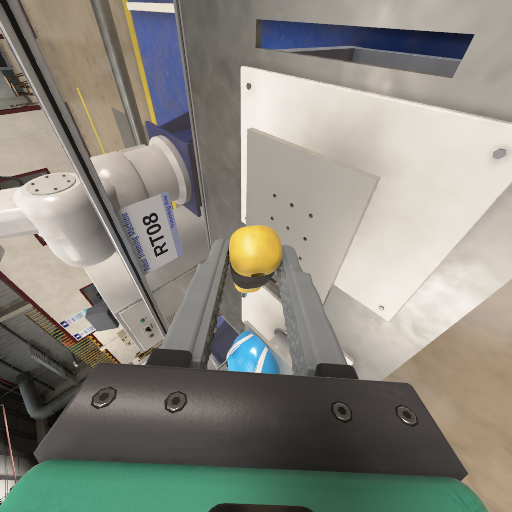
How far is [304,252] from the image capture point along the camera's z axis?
17.31 inches

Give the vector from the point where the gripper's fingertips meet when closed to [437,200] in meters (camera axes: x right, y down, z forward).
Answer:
(0.273, -0.081, 0.187)

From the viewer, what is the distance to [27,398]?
13.088 m

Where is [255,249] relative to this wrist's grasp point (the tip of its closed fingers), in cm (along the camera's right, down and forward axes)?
(0.1, -0.2, -3.4)

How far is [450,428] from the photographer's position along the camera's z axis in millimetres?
1587

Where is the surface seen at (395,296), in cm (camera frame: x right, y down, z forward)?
(28.7, 8.3, 48.8)

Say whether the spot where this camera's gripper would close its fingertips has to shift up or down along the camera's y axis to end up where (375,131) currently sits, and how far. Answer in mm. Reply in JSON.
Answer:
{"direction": "up", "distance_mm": 192}

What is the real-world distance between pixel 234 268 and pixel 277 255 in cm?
2.7

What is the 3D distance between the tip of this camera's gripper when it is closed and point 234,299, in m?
1.058

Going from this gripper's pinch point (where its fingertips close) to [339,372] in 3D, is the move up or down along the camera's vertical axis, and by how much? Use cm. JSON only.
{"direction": "down", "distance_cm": 3.8}

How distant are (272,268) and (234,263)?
0.022 m

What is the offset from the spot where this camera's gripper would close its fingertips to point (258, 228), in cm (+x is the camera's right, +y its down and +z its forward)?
(0.3, -1.4, -2.9)

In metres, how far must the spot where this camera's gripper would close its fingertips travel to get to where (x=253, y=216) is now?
0.343

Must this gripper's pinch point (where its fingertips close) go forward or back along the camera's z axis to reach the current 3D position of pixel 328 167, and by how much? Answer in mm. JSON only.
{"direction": "forward", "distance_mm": 154}

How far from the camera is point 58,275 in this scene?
646.6cm

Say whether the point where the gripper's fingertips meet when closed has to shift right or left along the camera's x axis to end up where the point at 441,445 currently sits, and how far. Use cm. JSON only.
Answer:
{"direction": "right", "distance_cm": 4.0}

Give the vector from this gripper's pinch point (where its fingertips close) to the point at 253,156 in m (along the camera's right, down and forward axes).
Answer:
(-0.003, -0.172, 0.247)

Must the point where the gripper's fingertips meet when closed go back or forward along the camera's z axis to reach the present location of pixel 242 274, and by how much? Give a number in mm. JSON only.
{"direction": "back", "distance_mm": 25}

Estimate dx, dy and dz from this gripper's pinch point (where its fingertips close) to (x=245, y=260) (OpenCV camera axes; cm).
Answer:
(-0.4, 0.5, -3.5)

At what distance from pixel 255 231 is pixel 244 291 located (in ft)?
0.300
